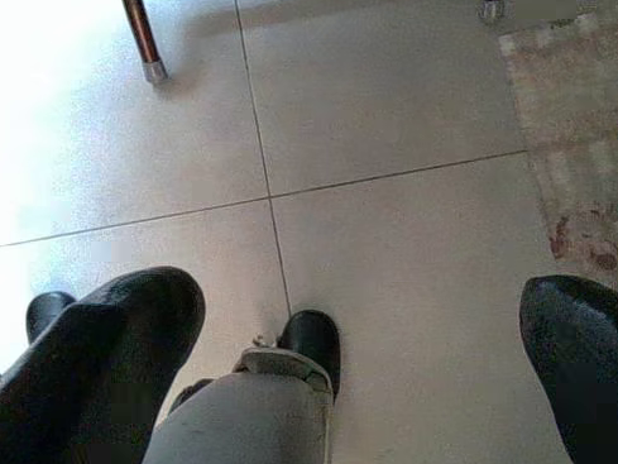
Q: Distance of point 236,147 from the lens?
A: about 0.625 m
Q: How far away does point 393,15 sit from the point where this was shot?
A: about 0.621 m
Q: I need the actual distance from point 85,73 to point 286,111, not the on-screen one.
A: about 0.262 m
